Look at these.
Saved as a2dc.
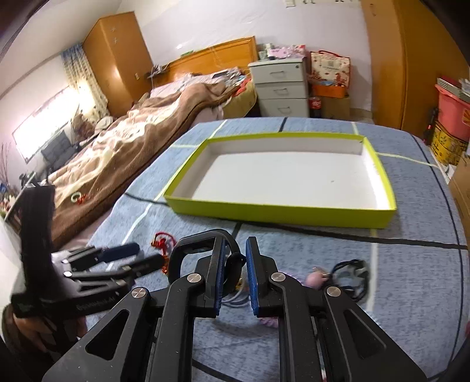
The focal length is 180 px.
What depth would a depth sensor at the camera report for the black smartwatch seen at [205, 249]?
roughly 139 millimeters

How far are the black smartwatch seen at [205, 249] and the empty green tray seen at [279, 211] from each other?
roughly 81 millimeters

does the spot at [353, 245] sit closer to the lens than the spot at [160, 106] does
yep

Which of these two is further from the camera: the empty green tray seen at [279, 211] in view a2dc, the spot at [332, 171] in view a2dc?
the spot at [332, 171] in view a2dc

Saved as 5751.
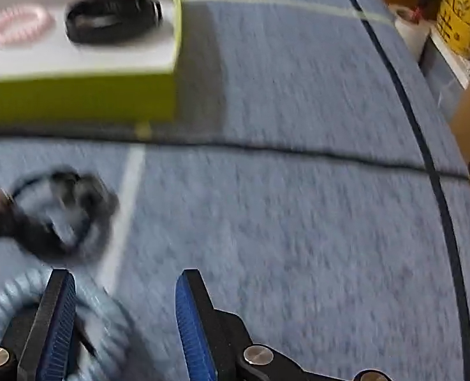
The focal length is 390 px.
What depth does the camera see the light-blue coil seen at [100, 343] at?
roughly 121 millimeters

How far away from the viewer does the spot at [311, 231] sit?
roughly 166 millimeters

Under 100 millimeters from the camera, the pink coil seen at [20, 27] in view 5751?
nope

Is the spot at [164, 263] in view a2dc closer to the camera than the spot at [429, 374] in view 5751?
nope

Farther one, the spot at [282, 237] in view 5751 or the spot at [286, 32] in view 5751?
the spot at [286, 32] in view 5751

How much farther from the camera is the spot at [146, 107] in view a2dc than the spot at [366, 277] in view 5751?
1179 millimeters

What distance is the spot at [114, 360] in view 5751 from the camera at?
roughly 119 millimeters

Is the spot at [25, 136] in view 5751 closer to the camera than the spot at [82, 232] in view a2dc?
yep

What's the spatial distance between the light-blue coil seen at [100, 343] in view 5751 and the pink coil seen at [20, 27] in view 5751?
roughly 246 millimeters

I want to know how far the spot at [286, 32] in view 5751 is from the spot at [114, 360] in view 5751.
roughly 237 millimeters

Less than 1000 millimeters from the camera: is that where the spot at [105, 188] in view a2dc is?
yep

